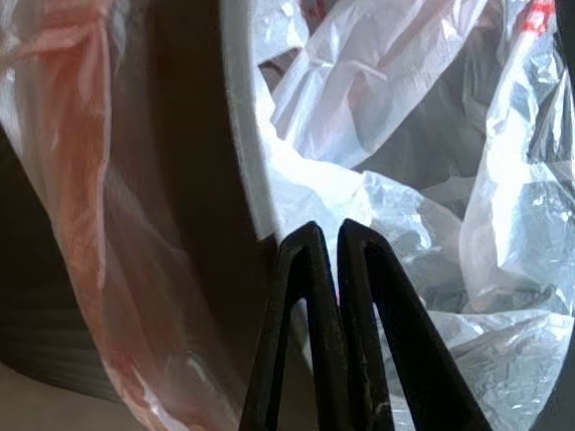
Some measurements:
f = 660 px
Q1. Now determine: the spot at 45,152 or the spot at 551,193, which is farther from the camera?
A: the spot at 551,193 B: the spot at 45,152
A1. A: the spot at 551,193

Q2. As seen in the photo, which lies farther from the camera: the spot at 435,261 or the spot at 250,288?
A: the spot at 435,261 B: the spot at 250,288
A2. A: the spot at 435,261

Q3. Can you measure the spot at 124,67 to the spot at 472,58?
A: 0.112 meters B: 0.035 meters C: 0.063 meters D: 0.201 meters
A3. D: 0.201 meters

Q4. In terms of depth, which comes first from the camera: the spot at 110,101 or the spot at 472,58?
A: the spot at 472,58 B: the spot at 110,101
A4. B: the spot at 110,101

